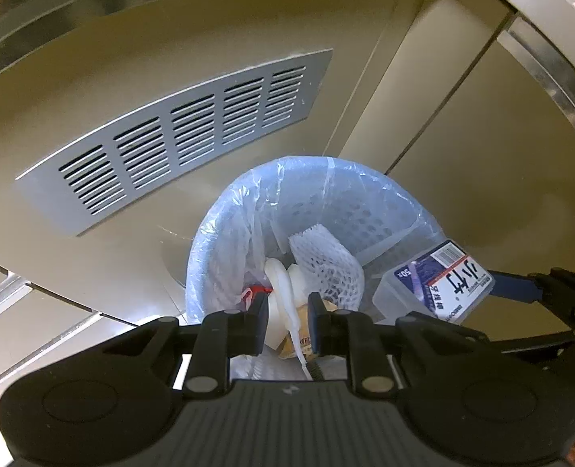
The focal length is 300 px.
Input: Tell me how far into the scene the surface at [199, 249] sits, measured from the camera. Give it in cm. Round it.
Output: Approx. 23 cm.
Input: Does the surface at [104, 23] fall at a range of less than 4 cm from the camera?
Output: Nope.
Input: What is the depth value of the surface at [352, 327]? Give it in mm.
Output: Approx. 92 mm.
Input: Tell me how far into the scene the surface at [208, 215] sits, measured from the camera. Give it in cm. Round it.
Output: Approx. 24 cm.
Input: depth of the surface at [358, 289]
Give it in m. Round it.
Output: Approx. 0.36 m.
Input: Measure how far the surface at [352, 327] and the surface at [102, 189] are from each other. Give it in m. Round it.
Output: Approx. 0.17 m.
